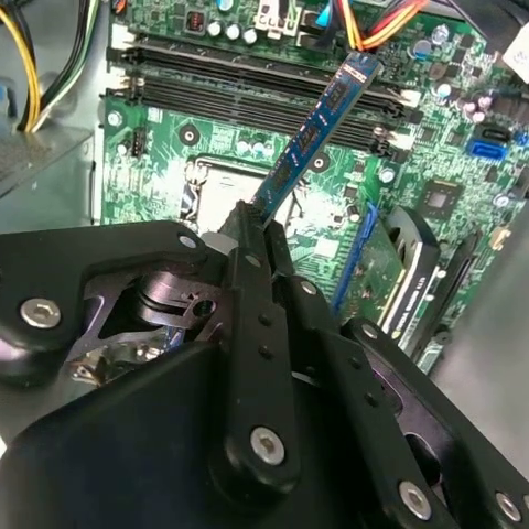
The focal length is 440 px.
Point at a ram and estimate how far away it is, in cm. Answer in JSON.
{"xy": [315, 132], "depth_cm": 15.3}
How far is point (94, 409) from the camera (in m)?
0.066
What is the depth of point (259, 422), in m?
0.068
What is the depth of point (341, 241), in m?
0.270
